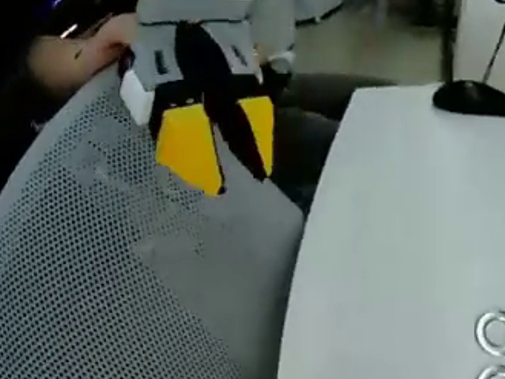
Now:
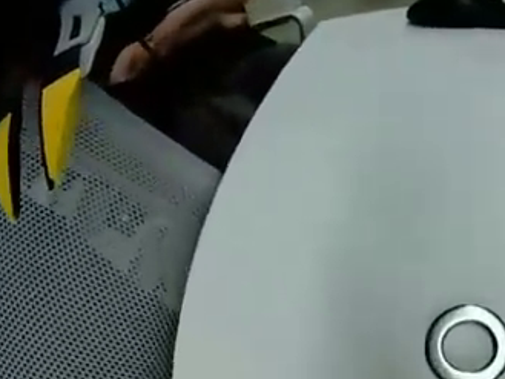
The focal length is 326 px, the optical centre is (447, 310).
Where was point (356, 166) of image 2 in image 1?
[419, 223]
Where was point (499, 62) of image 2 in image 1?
[504, 148]
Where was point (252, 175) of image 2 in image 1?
[337, 219]
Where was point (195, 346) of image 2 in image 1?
[305, 335]
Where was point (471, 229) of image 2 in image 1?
[495, 268]
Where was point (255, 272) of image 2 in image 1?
[356, 287]
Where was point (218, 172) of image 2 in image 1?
[302, 211]
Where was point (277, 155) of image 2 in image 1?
[355, 207]
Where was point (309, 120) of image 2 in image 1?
[375, 183]
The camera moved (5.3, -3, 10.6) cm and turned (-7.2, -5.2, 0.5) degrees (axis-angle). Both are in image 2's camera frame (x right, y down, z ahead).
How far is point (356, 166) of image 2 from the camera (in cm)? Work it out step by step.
In image 1: (419, 223)
Lens distortion: too large to triangulate
Estimated depth ~ 17.3 cm
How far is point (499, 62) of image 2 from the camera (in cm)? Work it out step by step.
In image 1: (504, 148)
Lens distortion: too large to triangulate
Estimated depth ~ 20.8 cm
